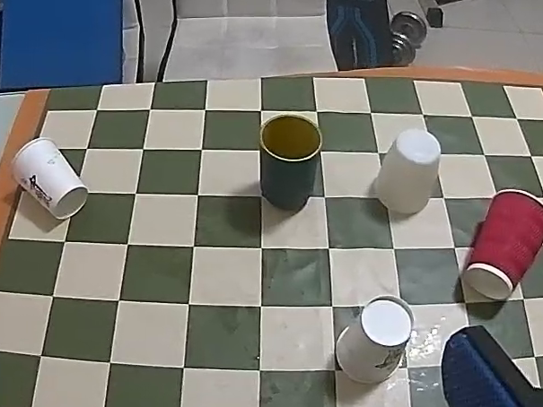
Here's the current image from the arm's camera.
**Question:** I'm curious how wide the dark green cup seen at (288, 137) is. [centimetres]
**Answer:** about 6.7 cm

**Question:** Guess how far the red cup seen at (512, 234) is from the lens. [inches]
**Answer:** about 22.6 in

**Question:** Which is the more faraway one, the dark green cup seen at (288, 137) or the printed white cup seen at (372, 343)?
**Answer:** the dark green cup

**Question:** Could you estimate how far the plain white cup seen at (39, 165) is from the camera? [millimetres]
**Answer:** about 677 mm

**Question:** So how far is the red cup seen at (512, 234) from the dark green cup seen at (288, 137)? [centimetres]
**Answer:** about 29.6 cm

